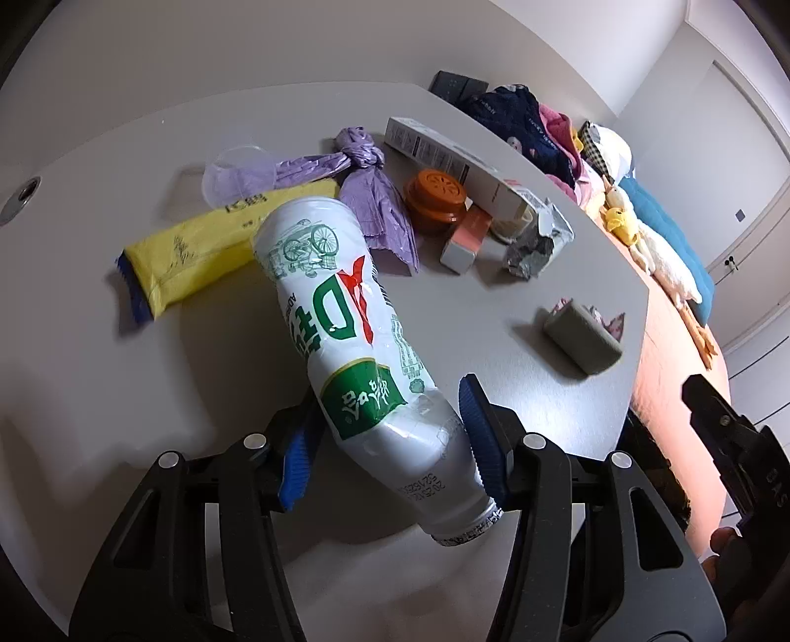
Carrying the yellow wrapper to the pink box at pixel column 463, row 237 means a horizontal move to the right in the frame.
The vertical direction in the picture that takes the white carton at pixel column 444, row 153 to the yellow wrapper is down.
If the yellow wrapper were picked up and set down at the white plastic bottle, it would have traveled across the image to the right.
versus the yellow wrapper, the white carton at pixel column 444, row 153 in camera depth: farther
